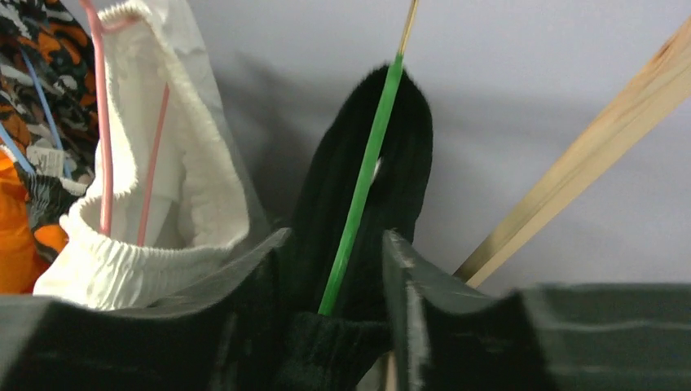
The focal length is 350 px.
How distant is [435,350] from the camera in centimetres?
6.3

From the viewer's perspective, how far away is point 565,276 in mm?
481

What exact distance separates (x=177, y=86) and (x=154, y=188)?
84mm

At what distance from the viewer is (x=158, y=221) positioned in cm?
29.2

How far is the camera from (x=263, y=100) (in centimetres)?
51.9

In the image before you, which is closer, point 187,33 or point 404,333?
point 404,333

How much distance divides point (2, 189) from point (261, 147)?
0.367m

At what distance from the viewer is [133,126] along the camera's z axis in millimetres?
250

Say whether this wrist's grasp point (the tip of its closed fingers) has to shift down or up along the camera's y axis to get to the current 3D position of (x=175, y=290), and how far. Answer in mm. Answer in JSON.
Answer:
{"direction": "down", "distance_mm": 36}

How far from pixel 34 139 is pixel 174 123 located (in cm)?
9.6

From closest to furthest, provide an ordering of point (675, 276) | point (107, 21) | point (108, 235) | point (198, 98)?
point (108, 235)
point (107, 21)
point (198, 98)
point (675, 276)

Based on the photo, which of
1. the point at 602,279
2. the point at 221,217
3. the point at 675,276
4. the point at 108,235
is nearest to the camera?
the point at 108,235

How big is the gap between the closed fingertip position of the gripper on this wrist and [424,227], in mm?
410

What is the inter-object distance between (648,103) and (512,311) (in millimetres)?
194

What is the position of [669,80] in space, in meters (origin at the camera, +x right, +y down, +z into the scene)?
(0.149, -0.053, 0.164)

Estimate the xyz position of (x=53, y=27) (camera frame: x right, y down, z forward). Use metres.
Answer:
(-0.309, -0.172, 0.362)

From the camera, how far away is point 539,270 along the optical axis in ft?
1.623

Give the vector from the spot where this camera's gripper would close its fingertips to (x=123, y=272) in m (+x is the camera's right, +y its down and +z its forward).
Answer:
(-0.102, 0.019, 0.017)

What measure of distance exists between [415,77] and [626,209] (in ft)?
0.898

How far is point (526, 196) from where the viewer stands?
0.838ft

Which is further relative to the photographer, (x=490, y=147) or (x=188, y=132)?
(x=490, y=147)

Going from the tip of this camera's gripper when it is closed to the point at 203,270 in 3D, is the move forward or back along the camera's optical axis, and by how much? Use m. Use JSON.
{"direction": "forward", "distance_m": 0.078}

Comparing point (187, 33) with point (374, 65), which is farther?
point (374, 65)

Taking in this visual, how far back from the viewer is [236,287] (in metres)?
0.083

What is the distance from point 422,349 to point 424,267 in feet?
0.087

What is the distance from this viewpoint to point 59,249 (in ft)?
0.722

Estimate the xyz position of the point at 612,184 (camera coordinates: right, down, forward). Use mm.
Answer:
(278, -10, 373)
